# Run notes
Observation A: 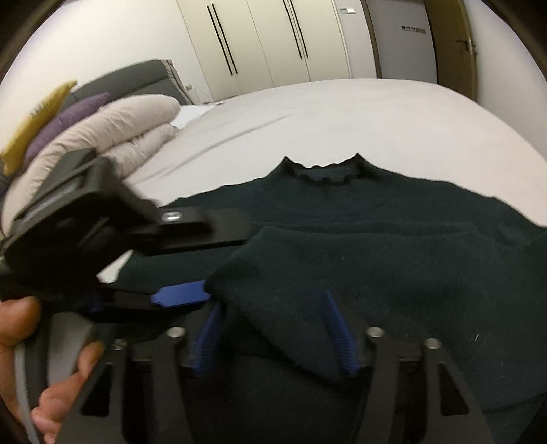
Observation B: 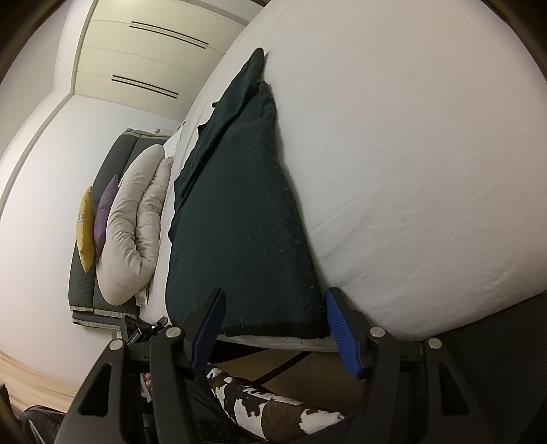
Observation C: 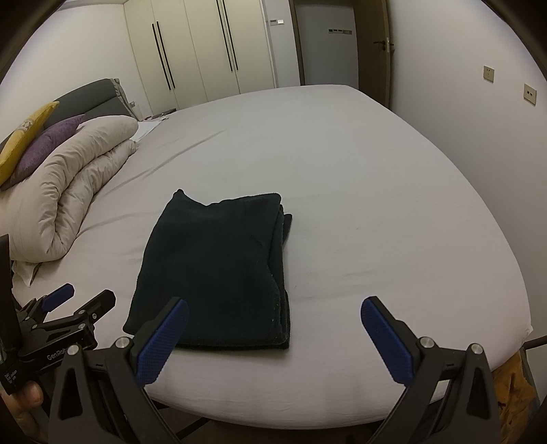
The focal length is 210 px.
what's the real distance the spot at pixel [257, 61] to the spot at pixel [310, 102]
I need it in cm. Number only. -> 167.4
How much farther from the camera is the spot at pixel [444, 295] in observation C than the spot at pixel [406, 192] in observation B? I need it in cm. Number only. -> 14.7
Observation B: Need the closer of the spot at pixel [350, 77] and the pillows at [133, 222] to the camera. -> spot at pixel [350, 77]
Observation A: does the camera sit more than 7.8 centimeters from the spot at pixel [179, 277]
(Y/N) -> Y
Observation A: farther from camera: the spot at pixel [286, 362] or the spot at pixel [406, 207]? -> spot at pixel [406, 207]
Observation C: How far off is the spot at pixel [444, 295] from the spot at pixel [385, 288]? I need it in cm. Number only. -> 10.5
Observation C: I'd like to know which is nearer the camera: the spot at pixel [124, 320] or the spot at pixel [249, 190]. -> spot at pixel [124, 320]
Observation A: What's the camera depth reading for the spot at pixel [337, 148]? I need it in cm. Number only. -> 30.5
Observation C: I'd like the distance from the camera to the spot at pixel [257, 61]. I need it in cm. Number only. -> 179.8
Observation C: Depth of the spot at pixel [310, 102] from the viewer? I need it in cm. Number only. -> 87.8
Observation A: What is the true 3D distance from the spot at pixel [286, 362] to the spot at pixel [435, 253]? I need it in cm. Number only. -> 13.2
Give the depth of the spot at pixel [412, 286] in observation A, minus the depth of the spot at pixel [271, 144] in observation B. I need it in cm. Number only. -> -5.9
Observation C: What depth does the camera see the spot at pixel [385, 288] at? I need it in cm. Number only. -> 25.4
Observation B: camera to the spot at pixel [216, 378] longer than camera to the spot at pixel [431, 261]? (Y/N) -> Y
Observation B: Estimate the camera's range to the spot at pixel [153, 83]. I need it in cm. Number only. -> 176.3
